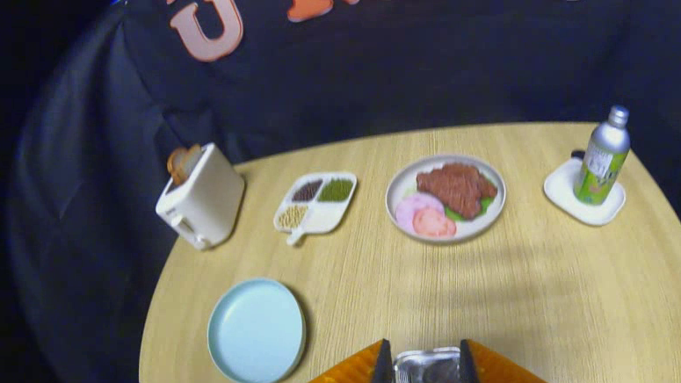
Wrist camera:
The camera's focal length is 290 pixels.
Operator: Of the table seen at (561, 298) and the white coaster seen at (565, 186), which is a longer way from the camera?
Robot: The more distant is the white coaster.
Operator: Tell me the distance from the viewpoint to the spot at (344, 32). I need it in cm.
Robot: It's roughly 57.5 cm from the lens.
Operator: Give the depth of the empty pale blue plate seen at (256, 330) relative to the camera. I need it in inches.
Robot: 16.1 in from the camera.
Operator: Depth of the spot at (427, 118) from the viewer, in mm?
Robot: Roughly 708 mm.
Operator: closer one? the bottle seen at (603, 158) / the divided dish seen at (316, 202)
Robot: That's the bottle.
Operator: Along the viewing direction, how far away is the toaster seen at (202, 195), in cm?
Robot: Around 56.7 cm.
